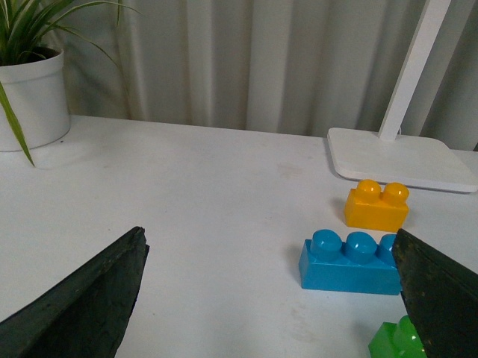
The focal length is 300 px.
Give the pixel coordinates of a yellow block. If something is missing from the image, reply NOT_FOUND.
(377, 206)
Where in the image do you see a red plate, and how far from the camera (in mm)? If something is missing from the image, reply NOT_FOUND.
NOT_FOUND
